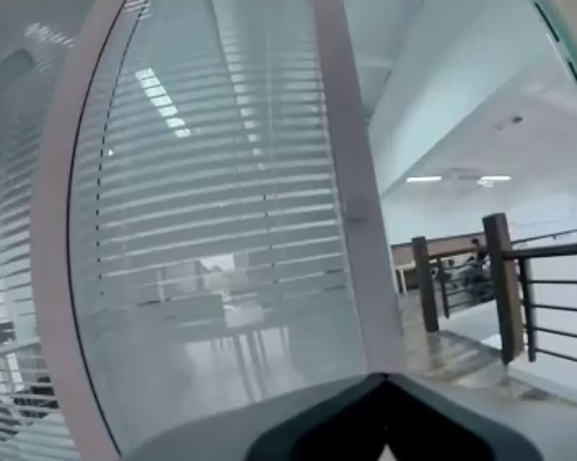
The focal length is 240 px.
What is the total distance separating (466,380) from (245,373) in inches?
69.54

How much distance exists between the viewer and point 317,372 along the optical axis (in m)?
0.273

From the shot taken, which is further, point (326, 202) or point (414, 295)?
point (414, 295)

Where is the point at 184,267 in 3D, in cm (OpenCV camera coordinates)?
(-12.4, 4.2, 29.9)

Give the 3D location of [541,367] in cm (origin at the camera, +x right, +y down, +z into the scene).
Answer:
(150.3, 86.7, 83.5)

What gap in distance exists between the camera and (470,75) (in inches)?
52.48

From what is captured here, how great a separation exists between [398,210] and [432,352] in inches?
97.92

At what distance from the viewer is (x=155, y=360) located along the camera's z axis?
28.0 centimetres

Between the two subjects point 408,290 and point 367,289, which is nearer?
point 367,289

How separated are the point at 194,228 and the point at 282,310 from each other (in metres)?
0.143

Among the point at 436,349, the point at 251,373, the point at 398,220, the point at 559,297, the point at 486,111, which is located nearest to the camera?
the point at 251,373

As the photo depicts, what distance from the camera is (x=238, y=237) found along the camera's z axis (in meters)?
0.303

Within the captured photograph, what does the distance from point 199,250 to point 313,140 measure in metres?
0.195

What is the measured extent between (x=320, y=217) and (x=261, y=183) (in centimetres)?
8.4

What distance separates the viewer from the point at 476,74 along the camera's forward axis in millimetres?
1264

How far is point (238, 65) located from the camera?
0.341 m

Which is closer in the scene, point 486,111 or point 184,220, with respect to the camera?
point 184,220

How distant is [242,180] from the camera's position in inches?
12.34

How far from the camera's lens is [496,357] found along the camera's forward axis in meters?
1.293

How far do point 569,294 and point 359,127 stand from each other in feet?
5.377

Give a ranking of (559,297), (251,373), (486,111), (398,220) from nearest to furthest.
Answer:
(251,373) → (559,297) → (486,111) → (398,220)

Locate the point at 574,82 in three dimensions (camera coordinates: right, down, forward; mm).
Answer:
(821, -517, 362)

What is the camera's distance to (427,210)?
3677 mm
